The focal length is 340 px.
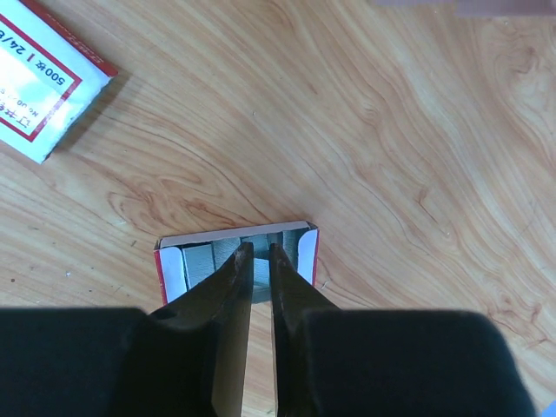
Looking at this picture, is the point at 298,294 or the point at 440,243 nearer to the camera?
the point at 298,294

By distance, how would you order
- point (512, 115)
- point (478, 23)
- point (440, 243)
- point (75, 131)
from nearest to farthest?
1. point (75, 131)
2. point (478, 23)
3. point (512, 115)
4. point (440, 243)

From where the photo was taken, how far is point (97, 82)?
0.105 meters

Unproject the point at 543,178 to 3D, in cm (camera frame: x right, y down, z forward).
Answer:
(15.3, -1.6, 19.1)

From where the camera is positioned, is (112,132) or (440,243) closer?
(112,132)

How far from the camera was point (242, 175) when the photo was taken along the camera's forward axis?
14.5cm

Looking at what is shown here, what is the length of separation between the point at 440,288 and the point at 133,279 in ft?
0.585

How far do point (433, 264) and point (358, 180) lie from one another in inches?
3.16

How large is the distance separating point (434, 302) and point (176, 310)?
189 mm

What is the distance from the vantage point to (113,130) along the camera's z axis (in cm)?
12.5

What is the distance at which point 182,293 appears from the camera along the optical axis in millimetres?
152

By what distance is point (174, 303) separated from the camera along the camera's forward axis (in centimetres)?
8.2

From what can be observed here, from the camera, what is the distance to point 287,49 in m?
0.128

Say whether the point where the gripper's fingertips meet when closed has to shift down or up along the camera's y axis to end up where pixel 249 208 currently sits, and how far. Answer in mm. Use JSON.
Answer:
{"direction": "up", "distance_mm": 18}

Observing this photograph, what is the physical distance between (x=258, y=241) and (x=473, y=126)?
0.119 m

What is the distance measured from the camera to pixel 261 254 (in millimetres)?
158

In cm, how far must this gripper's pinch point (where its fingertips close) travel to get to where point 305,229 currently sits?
2.5

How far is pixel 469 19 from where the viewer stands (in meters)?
0.141

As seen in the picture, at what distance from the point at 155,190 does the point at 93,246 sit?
0.036 meters

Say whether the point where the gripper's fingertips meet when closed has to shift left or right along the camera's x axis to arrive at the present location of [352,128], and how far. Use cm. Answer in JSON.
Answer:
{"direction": "right", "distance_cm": 4.0}

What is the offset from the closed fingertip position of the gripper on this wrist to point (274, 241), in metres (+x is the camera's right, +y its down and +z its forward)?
(0.006, -0.004, 0.008)

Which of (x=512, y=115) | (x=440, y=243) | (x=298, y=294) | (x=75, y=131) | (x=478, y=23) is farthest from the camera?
(x=440, y=243)

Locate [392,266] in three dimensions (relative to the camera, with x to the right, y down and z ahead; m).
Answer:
(0.066, 0.034, 0.191)

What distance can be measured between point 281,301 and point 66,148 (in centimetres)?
9.9

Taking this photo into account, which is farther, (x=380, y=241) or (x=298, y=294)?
(x=380, y=241)

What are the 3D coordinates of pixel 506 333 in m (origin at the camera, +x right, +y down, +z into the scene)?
(0.172, 0.095, 0.249)

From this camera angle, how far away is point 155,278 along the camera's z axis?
15.6 centimetres
